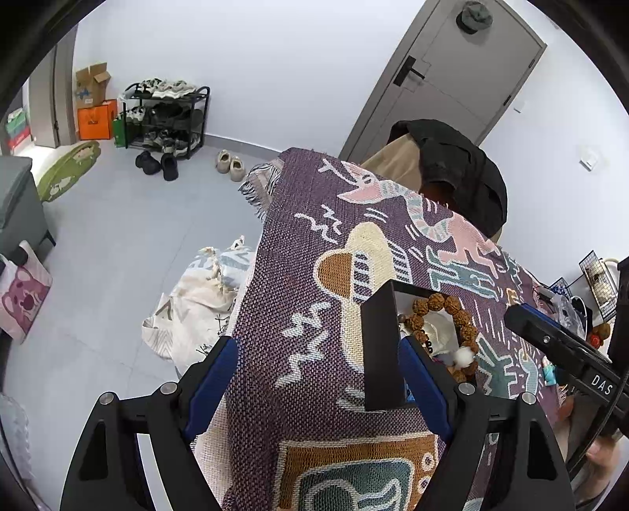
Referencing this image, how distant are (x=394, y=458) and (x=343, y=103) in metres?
1.700

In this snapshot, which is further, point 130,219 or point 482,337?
point 130,219

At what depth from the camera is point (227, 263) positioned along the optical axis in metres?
0.342

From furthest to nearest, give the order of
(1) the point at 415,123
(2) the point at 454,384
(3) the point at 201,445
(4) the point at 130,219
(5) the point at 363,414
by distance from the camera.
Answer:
(4) the point at 130,219, (1) the point at 415,123, (5) the point at 363,414, (3) the point at 201,445, (2) the point at 454,384

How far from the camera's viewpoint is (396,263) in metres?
0.331

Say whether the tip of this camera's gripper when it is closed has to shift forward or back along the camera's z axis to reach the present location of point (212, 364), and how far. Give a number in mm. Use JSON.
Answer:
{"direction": "back", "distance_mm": 43}

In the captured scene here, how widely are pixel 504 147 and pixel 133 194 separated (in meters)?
2.378

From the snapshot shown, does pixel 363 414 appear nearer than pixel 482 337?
Yes

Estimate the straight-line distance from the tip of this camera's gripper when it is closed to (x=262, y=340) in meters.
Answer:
0.082

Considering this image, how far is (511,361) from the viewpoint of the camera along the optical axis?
1.048 ft

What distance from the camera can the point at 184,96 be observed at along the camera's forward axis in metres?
1.045

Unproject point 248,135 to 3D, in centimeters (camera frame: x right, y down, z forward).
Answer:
(-49.2, -100.2, 149.9)

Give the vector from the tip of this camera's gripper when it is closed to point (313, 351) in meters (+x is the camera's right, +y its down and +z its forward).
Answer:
(-0.003, 0.037, 0.086)

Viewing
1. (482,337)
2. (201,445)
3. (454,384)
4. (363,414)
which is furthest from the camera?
(482,337)

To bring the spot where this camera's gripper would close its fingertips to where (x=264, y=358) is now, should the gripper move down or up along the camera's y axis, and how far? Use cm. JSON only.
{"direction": "down", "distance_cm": 3.6}

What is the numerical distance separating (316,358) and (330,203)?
9.03 inches

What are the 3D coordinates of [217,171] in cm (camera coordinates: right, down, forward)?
(-65.4, -67.3, 141.3)

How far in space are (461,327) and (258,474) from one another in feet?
0.747

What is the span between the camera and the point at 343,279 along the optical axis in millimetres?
279

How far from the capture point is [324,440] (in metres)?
0.172

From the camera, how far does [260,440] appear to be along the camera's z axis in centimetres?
14.7

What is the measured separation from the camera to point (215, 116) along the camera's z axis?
4.448 feet

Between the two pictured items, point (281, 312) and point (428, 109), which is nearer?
point (281, 312)

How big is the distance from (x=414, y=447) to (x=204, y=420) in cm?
22.5

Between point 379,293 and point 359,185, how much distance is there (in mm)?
248

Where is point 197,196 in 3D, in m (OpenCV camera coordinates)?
(-0.698, -0.452, 1.247)

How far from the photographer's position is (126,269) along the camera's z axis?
0.877 meters
